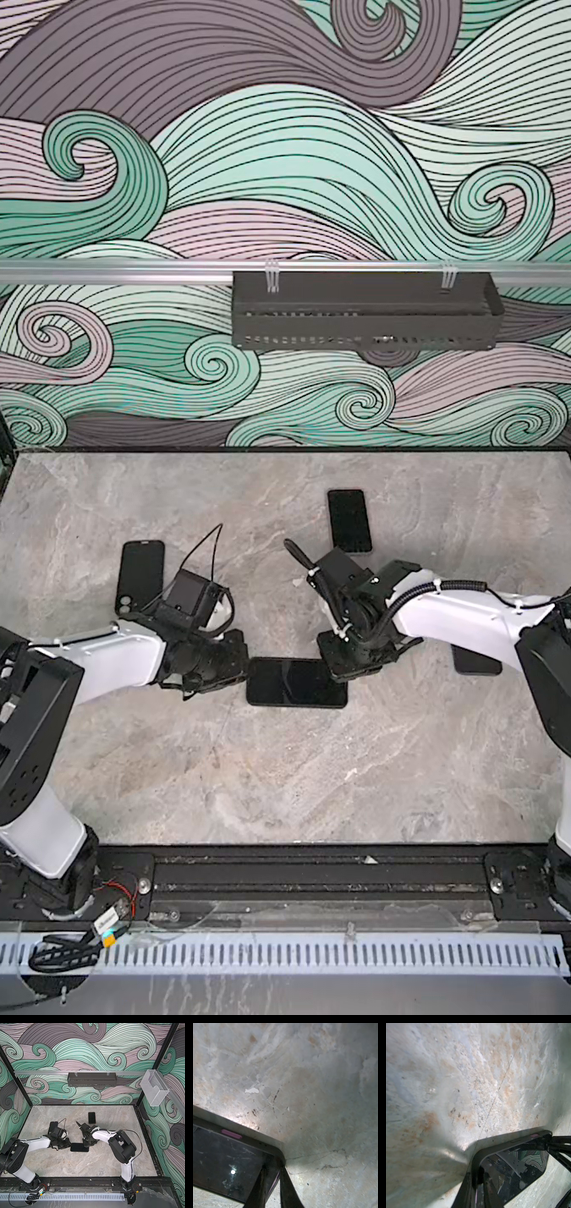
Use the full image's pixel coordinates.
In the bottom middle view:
Query: Along the gripper's pointing direction, would the rubbery phone case seen at (203,1123) lie beyond a 0.7 centimeters advance?
Result: Yes.
Query: In the eye-in-hand camera, how far vertically is the rubbery phone case seen at (203,1123) from the gripper's approach line?
Result: 4 centimeters up in the wrist view.
Query: Say whether the rubbery phone case seen at (203,1123) is left of the gripper.
Result: Yes.
